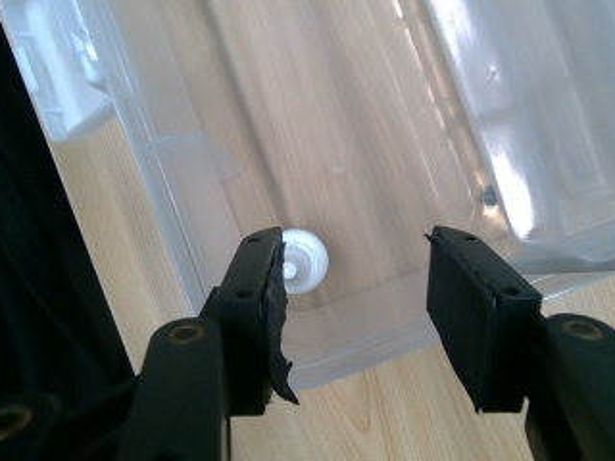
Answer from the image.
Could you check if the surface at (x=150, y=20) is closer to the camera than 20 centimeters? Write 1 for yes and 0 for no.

0

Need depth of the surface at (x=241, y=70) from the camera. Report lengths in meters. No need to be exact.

About 0.25 meters

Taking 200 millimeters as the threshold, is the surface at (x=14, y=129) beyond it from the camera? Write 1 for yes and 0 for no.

1

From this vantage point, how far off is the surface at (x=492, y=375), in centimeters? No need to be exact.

About 7 centimeters

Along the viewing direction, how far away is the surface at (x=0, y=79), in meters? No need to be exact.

About 0.27 meters

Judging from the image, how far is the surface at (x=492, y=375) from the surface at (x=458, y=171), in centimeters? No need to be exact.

About 19 centimeters

